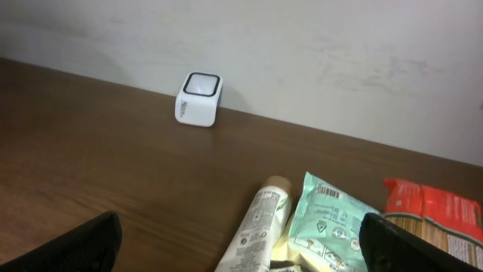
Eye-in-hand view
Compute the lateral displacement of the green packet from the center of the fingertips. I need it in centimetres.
9.4 centimetres to the right
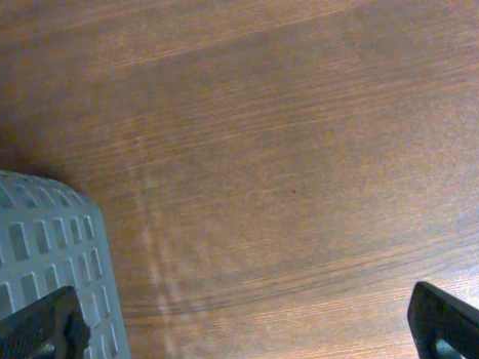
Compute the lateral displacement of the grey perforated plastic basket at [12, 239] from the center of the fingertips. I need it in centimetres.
15.2 centimetres to the left
